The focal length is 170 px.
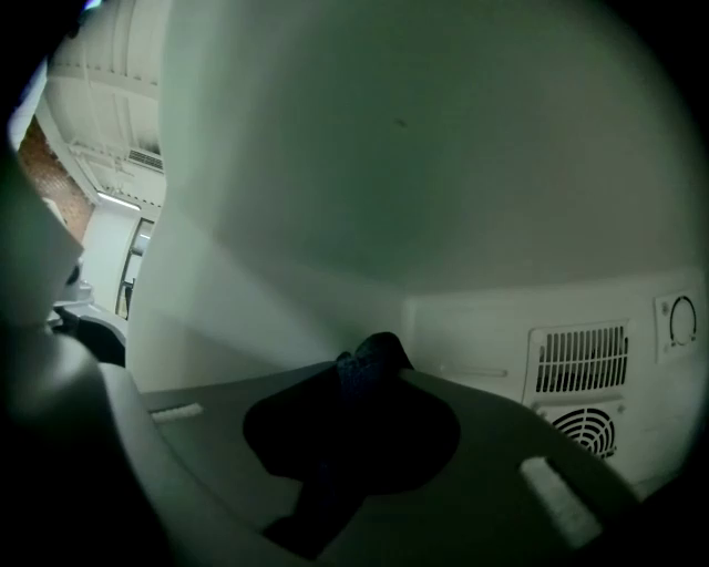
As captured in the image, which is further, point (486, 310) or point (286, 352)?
point (486, 310)

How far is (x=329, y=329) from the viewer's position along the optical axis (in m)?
0.104

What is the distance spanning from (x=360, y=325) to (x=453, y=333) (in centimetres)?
8.9

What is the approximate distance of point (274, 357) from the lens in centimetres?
7.8

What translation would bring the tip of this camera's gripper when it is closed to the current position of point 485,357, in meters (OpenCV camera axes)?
(0.116, 0.012, 0.008)

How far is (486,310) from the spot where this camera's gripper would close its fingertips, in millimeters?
124

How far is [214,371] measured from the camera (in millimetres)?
56

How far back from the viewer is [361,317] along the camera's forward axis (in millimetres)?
126

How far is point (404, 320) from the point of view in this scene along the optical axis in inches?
6.71

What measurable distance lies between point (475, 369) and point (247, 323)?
0.171 meters

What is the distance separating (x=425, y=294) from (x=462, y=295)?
1.38 inches

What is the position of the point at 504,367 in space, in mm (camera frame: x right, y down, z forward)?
(120, 71, 102)

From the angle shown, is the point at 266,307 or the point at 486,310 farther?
the point at 486,310

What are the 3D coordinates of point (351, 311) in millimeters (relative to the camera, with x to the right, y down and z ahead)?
(-4, 22, 119)

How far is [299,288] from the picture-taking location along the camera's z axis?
0.091 metres

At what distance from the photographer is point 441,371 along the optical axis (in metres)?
0.138

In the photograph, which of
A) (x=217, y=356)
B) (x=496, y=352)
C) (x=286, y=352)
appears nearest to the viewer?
(x=217, y=356)

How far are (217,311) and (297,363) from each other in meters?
0.050

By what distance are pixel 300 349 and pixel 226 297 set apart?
0.048 metres

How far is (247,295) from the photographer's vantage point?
7.1cm

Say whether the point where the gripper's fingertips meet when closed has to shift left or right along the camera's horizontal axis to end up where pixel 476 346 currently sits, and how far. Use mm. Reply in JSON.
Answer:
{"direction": "right", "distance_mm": 111}

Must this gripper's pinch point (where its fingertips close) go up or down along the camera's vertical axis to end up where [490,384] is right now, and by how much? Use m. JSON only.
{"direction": "down", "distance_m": 0.035}

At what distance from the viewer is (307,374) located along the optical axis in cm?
7.9

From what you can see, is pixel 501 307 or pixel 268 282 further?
pixel 501 307

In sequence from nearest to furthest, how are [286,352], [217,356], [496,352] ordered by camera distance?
1. [217,356]
2. [286,352]
3. [496,352]

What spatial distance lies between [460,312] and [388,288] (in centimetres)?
7.2

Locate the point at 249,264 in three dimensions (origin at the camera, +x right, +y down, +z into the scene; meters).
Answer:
(-0.052, -0.008, 0.072)
